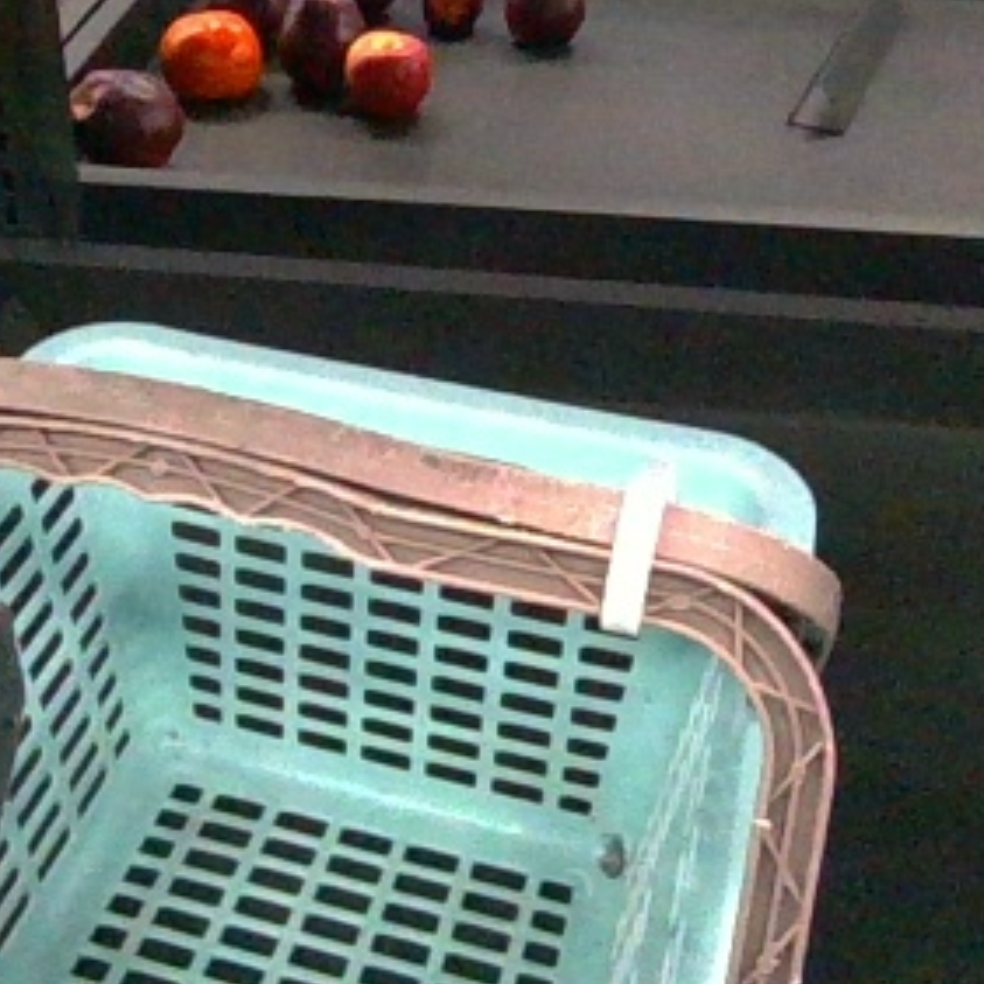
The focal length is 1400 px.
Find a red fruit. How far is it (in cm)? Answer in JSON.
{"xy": [386, 75], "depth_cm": 119.2}
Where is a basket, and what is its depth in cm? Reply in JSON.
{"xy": [400, 863], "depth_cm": 55.7}
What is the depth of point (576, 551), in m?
0.27
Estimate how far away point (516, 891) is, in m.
0.55
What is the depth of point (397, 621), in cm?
54.3
